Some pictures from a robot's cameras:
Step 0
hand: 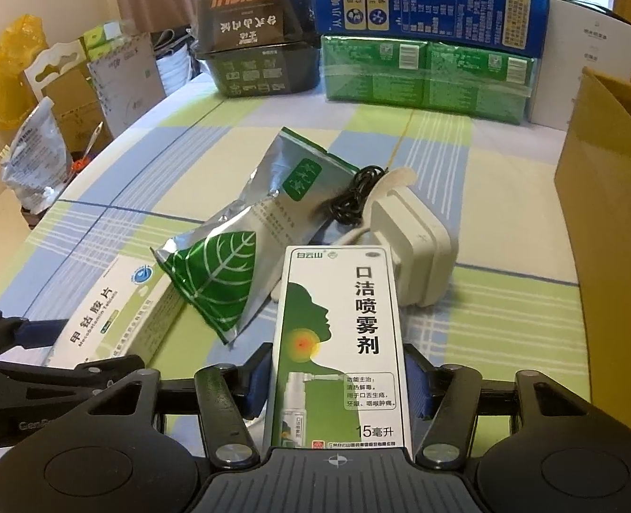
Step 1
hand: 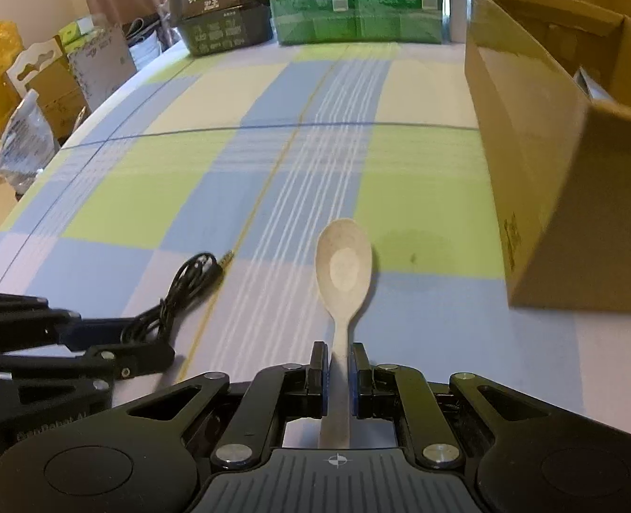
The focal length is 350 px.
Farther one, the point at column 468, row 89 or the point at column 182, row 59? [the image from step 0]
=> the point at column 182, row 59
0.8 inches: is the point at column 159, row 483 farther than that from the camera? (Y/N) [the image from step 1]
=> Y
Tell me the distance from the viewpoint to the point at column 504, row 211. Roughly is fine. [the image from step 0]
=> 11 inches
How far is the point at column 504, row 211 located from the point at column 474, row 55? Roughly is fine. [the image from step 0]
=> 8 inches
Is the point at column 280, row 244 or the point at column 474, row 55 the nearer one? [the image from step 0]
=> the point at column 280, row 244
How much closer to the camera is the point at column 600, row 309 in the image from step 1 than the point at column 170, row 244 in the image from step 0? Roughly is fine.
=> 3 inches
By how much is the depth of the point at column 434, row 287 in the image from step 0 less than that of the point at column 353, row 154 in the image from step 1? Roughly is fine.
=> 3 inches
